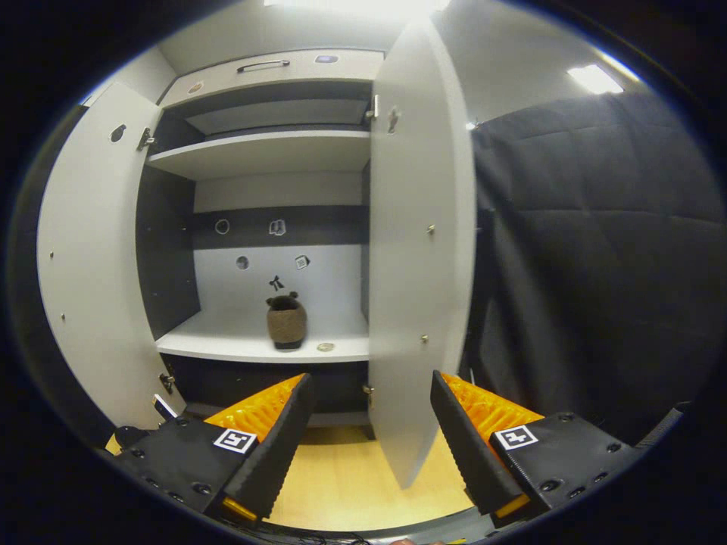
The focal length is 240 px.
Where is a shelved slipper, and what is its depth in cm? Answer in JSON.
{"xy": [285, 322], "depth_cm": 40.8}
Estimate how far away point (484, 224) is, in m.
1.032
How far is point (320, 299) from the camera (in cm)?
66.2
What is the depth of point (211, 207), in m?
0.560
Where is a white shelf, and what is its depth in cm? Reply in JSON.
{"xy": [225, 344], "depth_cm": 39.8}
